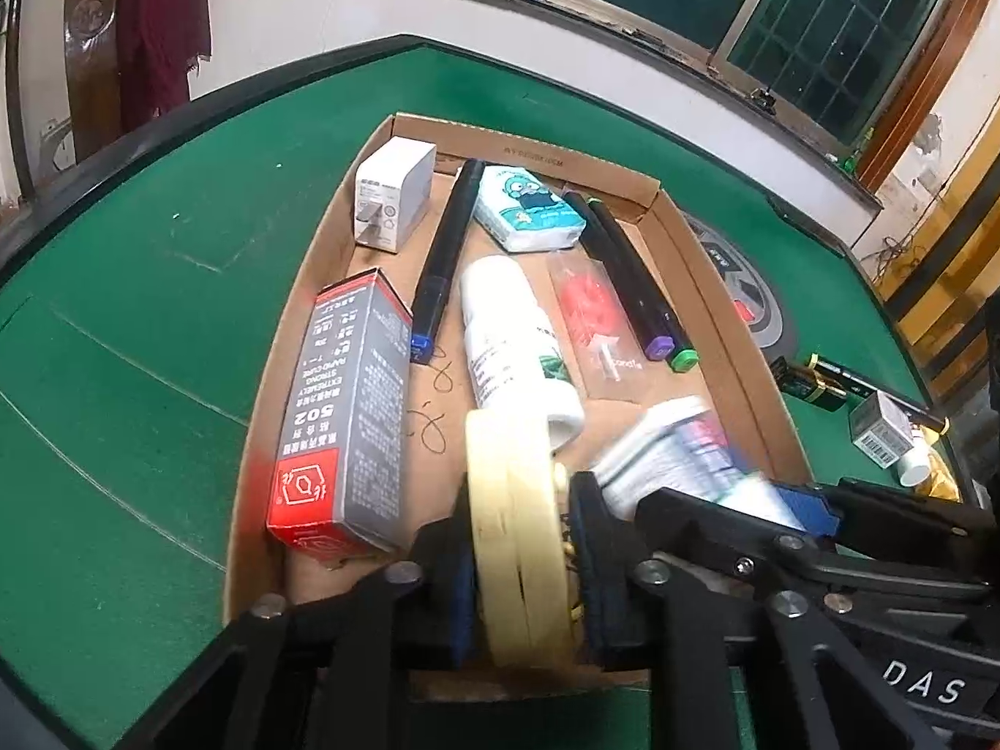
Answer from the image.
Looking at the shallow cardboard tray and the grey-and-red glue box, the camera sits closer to the grey-and-red glue box.
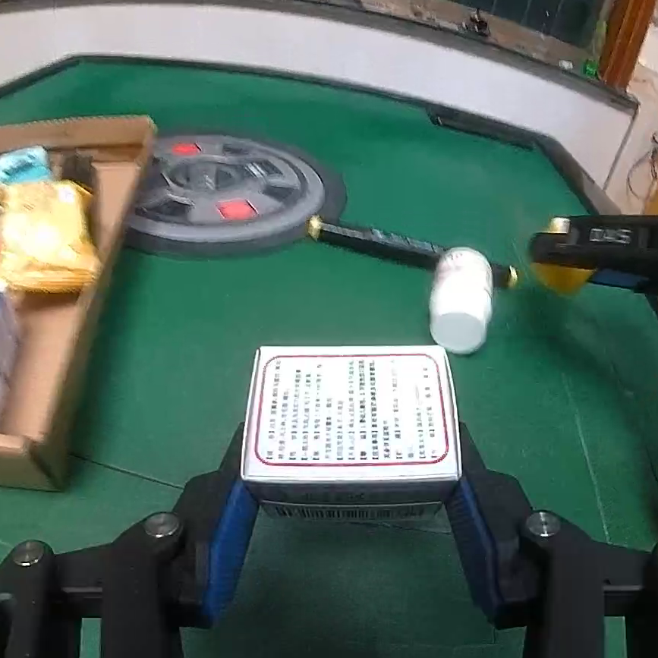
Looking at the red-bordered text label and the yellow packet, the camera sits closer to the red-bordered text label.
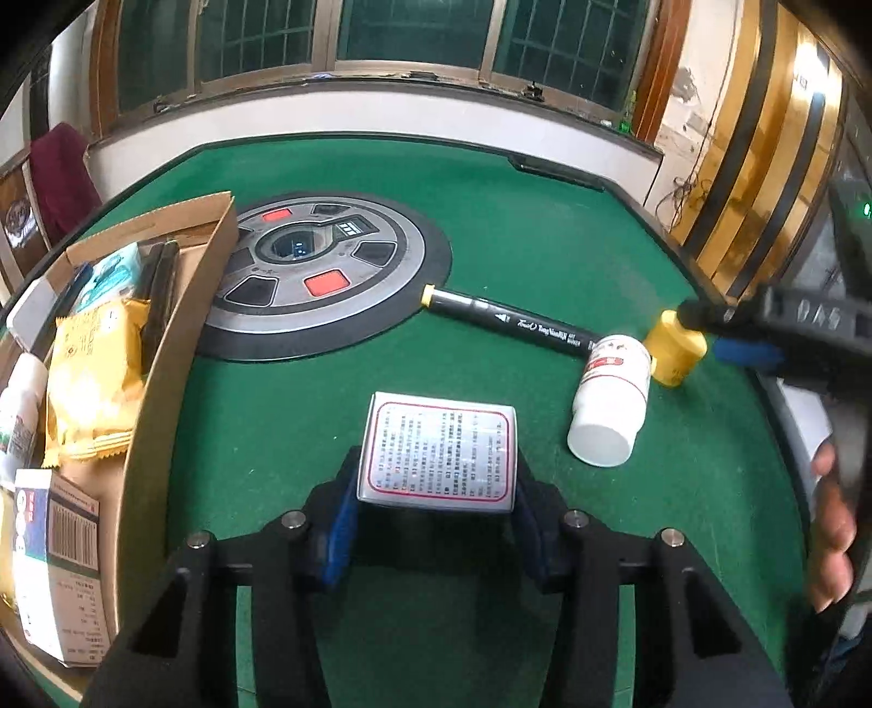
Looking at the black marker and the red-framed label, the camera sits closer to the red-framed label.
